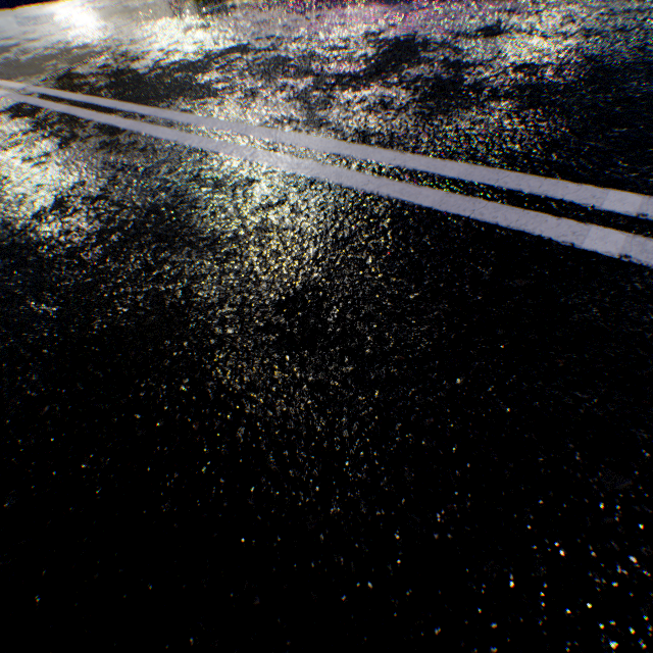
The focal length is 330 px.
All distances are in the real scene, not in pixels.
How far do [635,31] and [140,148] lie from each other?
3.53 meters

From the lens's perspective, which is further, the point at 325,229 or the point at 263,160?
the point at 263,160

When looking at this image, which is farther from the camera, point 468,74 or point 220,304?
point 468,74

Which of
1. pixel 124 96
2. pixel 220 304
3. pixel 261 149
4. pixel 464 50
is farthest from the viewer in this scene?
pixel 124 96

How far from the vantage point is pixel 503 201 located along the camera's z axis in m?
1.38

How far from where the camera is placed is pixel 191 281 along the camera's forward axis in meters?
1.41

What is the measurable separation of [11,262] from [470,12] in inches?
166

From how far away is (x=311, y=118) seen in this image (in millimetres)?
2223

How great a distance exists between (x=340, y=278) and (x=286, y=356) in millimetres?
388

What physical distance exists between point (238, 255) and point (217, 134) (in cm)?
143

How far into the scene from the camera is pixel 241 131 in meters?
2.30

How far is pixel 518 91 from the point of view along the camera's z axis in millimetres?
1953

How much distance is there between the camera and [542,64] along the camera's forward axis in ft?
6.96

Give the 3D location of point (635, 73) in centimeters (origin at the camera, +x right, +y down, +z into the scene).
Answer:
(174, -142, 184)

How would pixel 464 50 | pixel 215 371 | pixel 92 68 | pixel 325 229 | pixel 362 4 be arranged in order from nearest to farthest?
1. pixel 215 371
2. pixel 325 229
3. pixel 464 50
4. pixel 362 4
5. pixel 92 68

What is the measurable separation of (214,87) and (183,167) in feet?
4.97

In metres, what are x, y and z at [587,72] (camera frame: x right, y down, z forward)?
(1.55, -1.51, 1.95)

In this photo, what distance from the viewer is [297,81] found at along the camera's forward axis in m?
2.74

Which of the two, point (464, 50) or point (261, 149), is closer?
point (261, 149)

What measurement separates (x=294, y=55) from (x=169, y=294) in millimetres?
3136

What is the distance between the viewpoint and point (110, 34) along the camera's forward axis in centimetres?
610

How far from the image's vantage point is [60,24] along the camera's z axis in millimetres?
8562

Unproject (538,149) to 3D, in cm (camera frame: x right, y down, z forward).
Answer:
(101, -85, 156)
